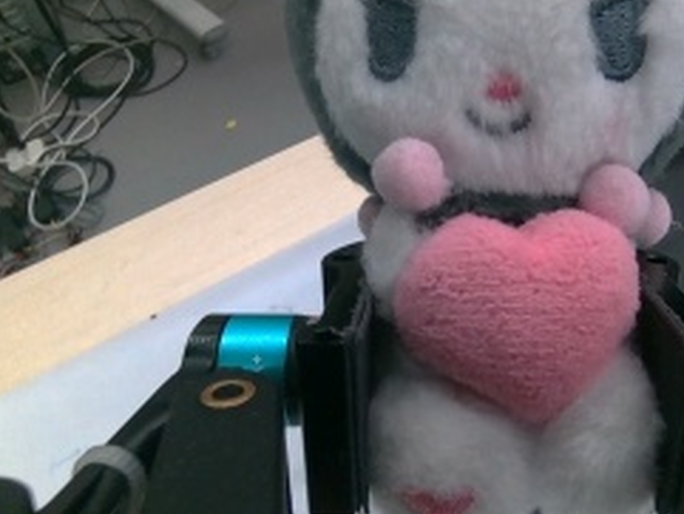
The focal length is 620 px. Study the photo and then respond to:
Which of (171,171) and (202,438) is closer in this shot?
(202,438)

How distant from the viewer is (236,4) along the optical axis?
1584 mm

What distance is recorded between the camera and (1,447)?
0.29 meters

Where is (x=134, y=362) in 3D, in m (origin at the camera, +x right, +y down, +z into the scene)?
(-0.096, 0.049, 0.305)

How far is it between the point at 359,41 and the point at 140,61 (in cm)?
151.7

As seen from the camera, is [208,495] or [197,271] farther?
[197,271]

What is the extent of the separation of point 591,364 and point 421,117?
41 mm

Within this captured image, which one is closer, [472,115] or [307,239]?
[472,115]

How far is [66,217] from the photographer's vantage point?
3.995ft

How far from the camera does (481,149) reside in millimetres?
83

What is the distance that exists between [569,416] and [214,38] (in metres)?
1.49

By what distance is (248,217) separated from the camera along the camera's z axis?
1.225ft

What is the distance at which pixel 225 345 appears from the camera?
0.09 meters

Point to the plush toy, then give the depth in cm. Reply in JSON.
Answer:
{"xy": [515, 205], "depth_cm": 8.6}

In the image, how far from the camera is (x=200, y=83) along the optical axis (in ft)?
4.65

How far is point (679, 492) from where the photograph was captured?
0.07m

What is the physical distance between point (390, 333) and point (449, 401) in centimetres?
1.4

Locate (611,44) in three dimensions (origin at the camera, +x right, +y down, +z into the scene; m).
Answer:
(0.035, -0.028, 0.076)
